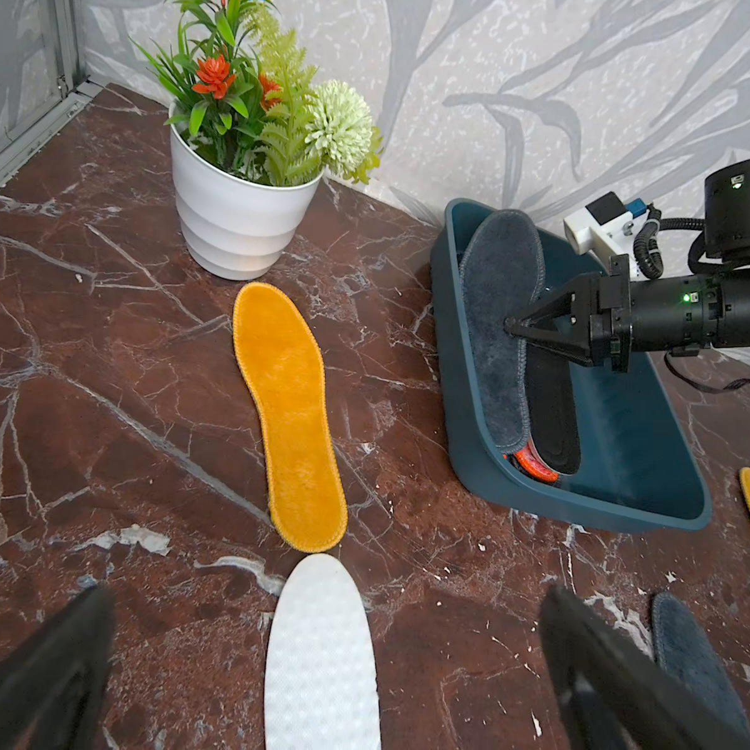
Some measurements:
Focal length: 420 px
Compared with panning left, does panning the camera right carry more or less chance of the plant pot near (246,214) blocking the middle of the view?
less
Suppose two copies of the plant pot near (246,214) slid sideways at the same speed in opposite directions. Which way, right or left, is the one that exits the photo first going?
left
